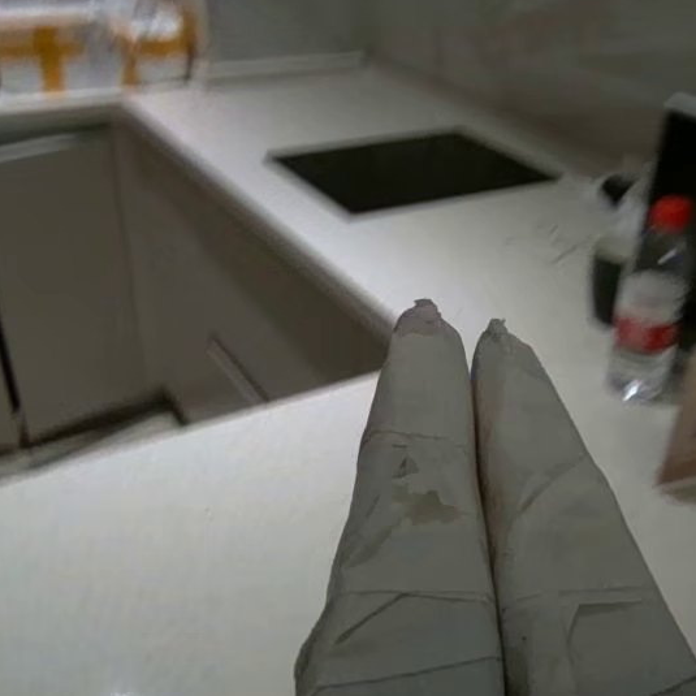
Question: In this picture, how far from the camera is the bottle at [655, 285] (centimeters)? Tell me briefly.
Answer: Relative to the camera, the bottle at [655, 285] sits at a depth of 81.3 centimeters.

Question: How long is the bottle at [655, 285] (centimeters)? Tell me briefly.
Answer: Physically, the bottle at [655, 285] is about 20.8 centimeters in length.

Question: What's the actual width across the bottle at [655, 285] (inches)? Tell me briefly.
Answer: The width across the bottle at [655, 285] works out to 2.5 inches.

